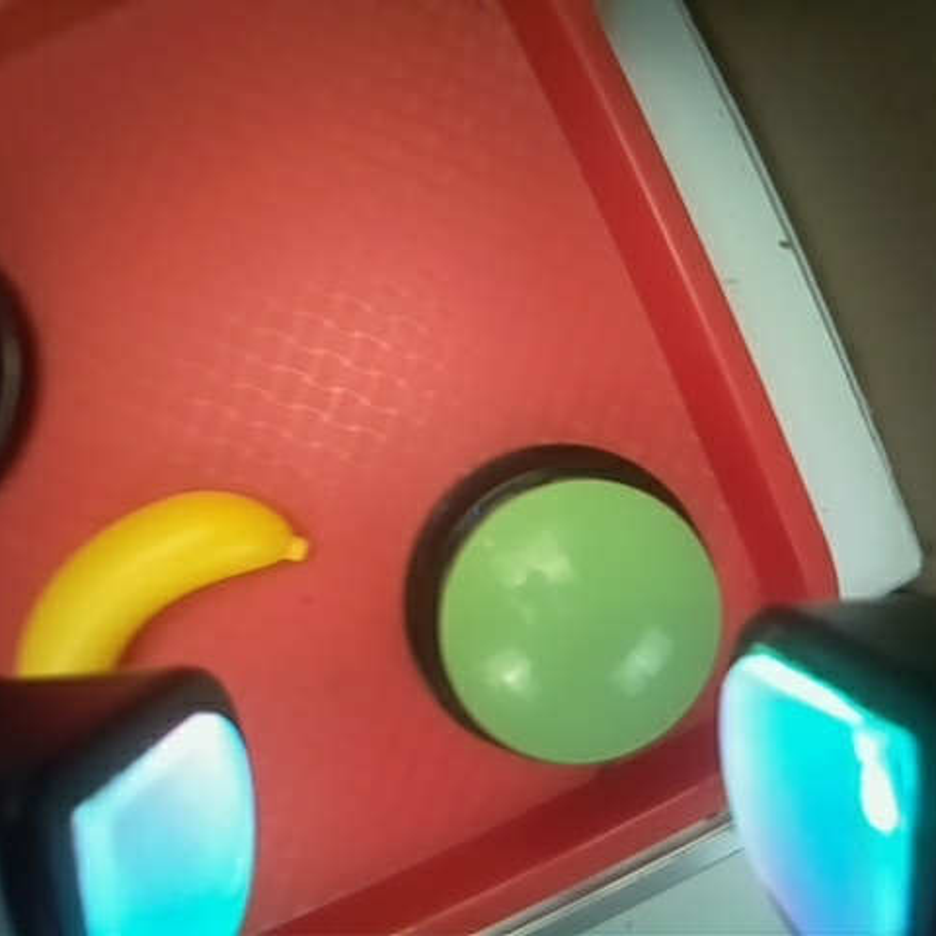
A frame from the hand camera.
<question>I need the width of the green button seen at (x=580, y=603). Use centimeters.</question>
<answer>7 cm.</answer>
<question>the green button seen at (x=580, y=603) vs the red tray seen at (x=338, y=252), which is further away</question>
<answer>The red tray.</answer>
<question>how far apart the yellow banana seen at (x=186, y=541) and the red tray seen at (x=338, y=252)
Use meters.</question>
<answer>0.09 m.</answer>
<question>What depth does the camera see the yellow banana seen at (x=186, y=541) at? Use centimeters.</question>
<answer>15 cm.</answer>
